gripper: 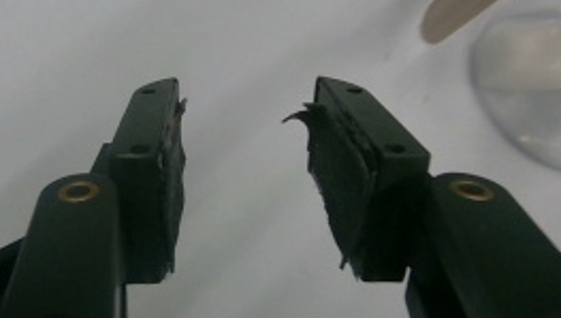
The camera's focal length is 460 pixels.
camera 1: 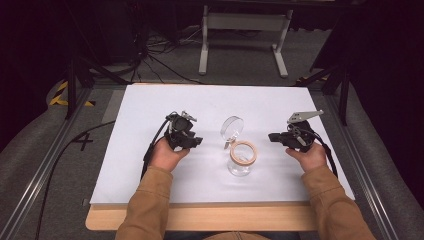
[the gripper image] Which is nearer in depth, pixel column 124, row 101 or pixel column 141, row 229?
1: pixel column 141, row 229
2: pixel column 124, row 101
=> 1
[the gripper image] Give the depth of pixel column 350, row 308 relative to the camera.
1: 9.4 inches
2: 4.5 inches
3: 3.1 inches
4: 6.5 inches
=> 4
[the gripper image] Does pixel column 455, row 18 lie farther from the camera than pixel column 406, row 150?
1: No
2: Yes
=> 2
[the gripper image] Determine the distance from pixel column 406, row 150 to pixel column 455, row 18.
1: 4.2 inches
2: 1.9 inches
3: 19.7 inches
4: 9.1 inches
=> 1
